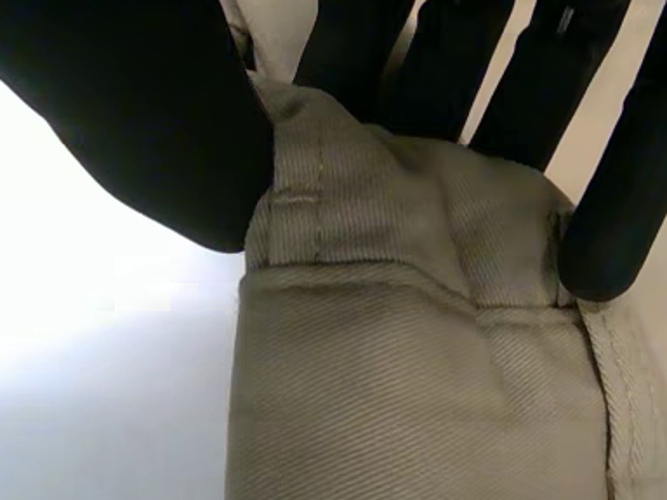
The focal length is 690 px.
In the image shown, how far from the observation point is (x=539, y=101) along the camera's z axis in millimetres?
146

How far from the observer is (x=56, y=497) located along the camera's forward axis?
0.215 meters

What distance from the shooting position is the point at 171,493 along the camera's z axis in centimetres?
21.5

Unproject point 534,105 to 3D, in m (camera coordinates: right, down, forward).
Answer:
(0.044, -0.031, 0.147)

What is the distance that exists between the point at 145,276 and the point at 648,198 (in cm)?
17.0

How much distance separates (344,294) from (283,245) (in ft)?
0.042

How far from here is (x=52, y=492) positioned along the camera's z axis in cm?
21.5

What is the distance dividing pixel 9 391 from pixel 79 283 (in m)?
0.040

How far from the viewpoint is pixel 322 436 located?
10.8 centimetres

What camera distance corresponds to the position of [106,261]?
0.239 meters

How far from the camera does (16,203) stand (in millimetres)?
242

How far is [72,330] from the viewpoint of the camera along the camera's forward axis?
0.231 metres

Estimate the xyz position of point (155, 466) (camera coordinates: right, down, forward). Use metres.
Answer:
(-0.056, 0.068, 0.217)

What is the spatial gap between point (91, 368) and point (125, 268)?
3.6 centimetres

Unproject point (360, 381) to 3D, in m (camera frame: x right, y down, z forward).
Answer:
(0.004, 0.021, 0.109)

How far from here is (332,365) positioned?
11.0 cm
